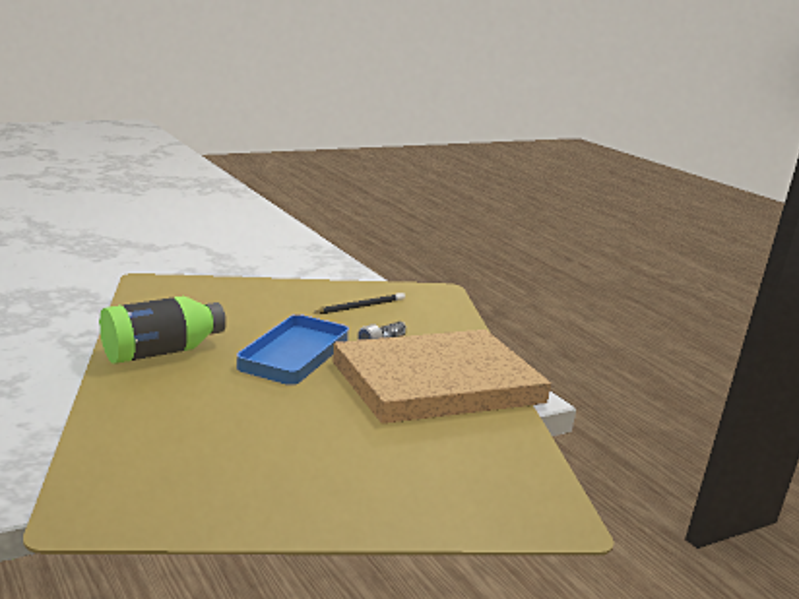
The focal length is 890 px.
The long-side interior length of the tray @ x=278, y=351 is 120 millimetres.
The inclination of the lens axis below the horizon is 21°.
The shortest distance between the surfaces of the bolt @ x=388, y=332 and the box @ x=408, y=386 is 8 millimetres.
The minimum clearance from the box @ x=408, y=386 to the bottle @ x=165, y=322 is 107 millimetres.
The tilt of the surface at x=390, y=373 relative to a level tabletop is 0°.
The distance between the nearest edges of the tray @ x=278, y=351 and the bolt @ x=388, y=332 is 11 millimetres.
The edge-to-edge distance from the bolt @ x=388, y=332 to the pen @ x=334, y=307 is 80 millimetres.
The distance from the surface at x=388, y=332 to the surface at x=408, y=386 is 130 millimetres.
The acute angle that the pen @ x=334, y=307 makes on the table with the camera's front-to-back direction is 51°.
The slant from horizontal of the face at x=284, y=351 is 0°.
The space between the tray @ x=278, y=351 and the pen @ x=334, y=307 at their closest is 36 millimetres.
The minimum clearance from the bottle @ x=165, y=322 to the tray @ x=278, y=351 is 32 millimetres.
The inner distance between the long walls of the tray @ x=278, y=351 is 61 millimetres.
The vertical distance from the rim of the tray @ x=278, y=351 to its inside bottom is 12 millimetres.
